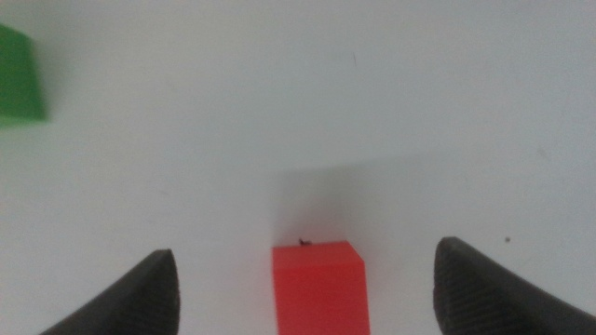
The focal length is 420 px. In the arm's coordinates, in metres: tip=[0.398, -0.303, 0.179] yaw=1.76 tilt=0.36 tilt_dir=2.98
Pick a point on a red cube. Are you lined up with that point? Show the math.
Red cube: pixel (319, 277)
Where the gripper would land: (278, 216)
Offset right in the picture ≈ 0.016 m
Offset up in the picture ≈ -0.027 m
Picture right, in the arm's axes = (cos(yaw), sin(yaw)) = (cos(1.76), sin(1.76)) = (-0.188, 0.982)
Picture up, in the arm's axes = (-sin(yaw), cos(yaw)) = (-0.982, -0.188)
Move = offset right * picture right + offset up * picture up = 0.016 * (-0.188, 0.982) + (-0.027) * (-0.982, -0.188) = (0.024, 0.021) m
New position = tip + move = (0.398, -0.303) + (0.024, 0.021) = (0.422, -0.282) m
Length of the move = sqrt(0.024^2 + 0.021^2) = 0.032 m
Lined up (within 0.02 m)? 0.032 >= 0.02, so no
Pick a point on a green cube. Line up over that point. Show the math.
Green cube: pixel (21, 103)
Where the gripper would land: (278, 216)
Offset right in the picture ≈ -0.133 m
Offset up in the picture ≈ 0.066 m
Picture right, in the arm's axes = (cos(yaw), sin(yaw)) = (cos(1.76), sin(1.76)) = (-0.188, 0.982)
Picture up, in the arm's axes = (-sin(yaw), cos(yaw)) = (-0.982, -0.188)
Move = offset right * picture right + offset up * picture up = -0.133 * (-0.188, 0.982) + 0.066 * (-0.982, -0.188) = (-0.040, -0.143) m
New position = tip + move = (0.398, -0.303) + (-0.040, -0.143) = (0.358, -0.446) m
Length of the move = sqrt((-0.040)^2 + (-0.143)^2) = 0.148 m
Lined up before the move (within 0.02 m)? 0.148 >= 0.02, so no
